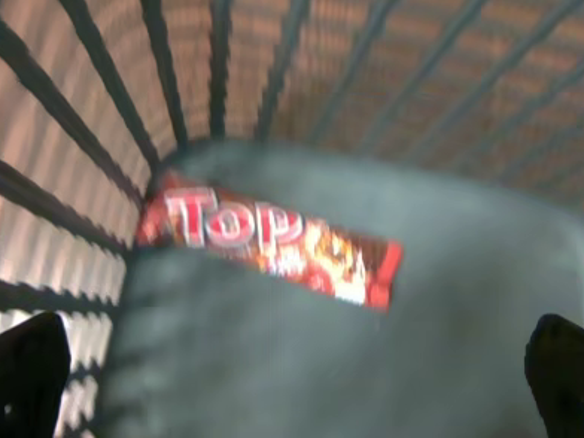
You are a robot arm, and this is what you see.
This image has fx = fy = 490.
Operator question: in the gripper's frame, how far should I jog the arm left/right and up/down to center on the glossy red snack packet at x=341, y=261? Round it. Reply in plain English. The gripper should go 3 centimetres to the right and 13 centimetres down.
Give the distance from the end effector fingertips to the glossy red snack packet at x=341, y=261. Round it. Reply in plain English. Close to 25 centimetres.
